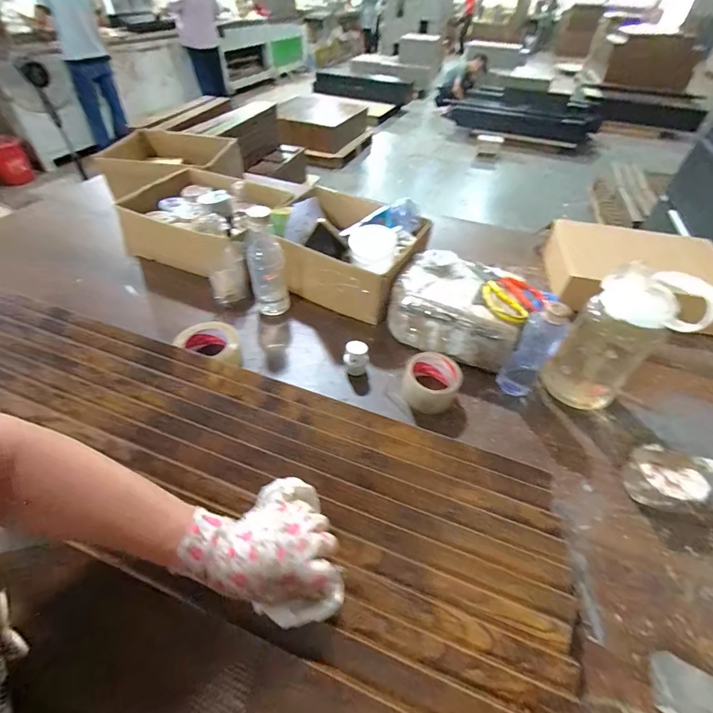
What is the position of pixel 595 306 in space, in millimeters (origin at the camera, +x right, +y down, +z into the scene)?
(359, -75, 532)

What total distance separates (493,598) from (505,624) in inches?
0.88

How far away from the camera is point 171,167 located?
892 millimetres

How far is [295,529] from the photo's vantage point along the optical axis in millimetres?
352

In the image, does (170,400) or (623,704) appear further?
(170,400)

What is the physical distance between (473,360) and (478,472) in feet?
0.785

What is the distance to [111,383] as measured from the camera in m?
0.522

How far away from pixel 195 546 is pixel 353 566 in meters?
0.164

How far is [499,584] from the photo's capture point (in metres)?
0.376

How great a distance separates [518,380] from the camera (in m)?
0.624

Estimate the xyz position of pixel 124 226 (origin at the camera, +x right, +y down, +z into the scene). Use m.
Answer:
(-0.521, -0.292, 0.795)

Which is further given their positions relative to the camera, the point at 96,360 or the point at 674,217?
the point at 674,217

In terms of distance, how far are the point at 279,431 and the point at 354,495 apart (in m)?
0.133

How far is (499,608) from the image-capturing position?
0.362 m

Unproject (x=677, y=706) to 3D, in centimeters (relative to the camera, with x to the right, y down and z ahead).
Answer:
(30.8, 33.7, 34.0)

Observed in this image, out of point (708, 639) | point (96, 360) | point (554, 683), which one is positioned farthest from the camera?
point (96, 360)

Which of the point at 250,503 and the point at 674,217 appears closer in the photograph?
the point at 250,503

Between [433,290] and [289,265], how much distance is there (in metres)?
0.305

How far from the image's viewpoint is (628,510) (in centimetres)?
49.0

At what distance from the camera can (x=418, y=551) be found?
39.7 centimetres

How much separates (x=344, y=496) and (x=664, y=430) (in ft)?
1.820

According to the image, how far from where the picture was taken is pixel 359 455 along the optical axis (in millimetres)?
470

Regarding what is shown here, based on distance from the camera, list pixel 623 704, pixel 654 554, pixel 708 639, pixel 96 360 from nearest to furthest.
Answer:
1. pixel 623 704
2. pixel 708 639
3. pixel 654 554
4. pixel 96 360
